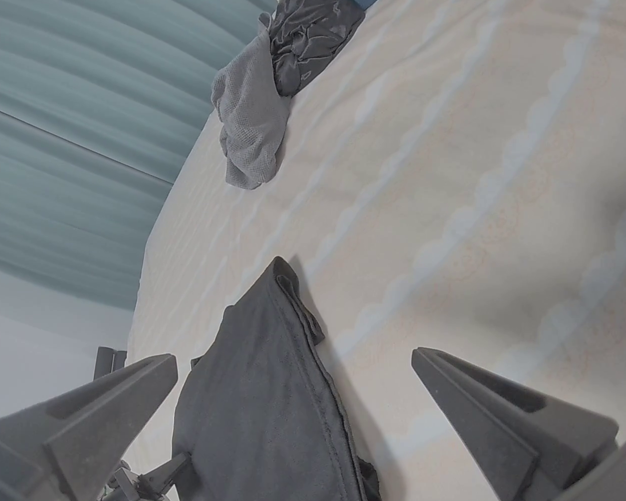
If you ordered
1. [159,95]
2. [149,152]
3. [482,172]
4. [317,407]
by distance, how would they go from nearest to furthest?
1. [482,172]
2. [317,407]
3. [159,95]
4. [149,152]

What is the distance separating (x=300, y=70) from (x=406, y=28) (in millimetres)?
174

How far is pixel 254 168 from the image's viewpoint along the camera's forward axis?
12.82 inches

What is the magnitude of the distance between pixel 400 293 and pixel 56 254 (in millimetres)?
2555

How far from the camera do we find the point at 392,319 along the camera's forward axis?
0.162m

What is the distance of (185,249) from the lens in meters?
0.614

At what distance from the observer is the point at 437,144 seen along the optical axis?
16.6cm

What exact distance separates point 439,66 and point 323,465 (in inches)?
12.06

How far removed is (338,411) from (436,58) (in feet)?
0.925

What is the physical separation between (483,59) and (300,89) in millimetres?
284

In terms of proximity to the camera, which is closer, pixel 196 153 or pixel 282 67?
pixel 282 67

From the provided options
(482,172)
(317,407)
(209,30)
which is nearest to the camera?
(482,172)

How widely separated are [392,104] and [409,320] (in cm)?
17.9

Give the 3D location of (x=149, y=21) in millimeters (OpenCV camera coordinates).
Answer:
(-799, -1138, 844)

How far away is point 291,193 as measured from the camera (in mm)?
293

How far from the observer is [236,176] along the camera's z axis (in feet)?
1.255

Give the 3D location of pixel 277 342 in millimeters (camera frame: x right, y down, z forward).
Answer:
(-29, 78, 215)

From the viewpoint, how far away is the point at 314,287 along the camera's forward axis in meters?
0.223

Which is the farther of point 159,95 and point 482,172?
point 159,95

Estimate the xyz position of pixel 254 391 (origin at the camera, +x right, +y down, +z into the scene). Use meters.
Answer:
(-0.050, 0.128, 0.215)

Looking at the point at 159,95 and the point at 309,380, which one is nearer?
the point at 309,380

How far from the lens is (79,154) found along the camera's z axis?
1157 mm

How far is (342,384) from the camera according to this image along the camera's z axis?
0.174 meters
